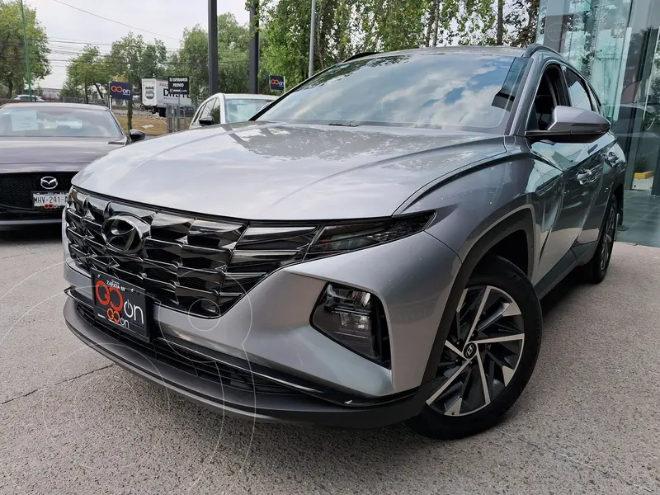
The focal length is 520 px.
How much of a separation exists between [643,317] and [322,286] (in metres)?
3.21

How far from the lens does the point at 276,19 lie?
69.7ft

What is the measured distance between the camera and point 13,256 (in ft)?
16.3

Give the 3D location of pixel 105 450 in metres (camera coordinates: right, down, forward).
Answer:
(-0.87, 0.79, 2.04)

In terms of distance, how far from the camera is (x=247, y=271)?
1.62m

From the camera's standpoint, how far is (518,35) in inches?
910

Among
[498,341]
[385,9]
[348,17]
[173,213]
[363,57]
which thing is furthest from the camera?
[348,17]

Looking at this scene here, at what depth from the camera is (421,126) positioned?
259 centimetres

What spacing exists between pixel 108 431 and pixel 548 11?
9.73 metres

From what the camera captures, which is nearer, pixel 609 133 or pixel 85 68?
pixel 609 133

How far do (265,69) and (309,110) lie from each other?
27.1m

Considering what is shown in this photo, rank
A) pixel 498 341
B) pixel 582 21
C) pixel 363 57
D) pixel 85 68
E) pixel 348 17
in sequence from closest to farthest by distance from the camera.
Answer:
pixel 498 341 < pixel 363 57 < pixel 582 21 < pixel 348 17 < pixel 85 68

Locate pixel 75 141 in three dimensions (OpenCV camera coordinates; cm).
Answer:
(-290, -121, 597)

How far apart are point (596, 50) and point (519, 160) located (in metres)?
8.45

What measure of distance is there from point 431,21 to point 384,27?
5.16 feet

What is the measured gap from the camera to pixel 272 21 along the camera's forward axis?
841 inches

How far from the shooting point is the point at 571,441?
7.13 ft

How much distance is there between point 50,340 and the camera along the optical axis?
307 cm

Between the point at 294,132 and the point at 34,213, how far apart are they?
3.79 metres

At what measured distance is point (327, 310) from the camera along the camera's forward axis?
1596mm

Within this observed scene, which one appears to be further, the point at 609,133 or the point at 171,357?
the point at 609,133

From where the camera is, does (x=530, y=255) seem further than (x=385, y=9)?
No

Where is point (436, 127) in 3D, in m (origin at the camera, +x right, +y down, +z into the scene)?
(0.52, -0.59, 2.56)
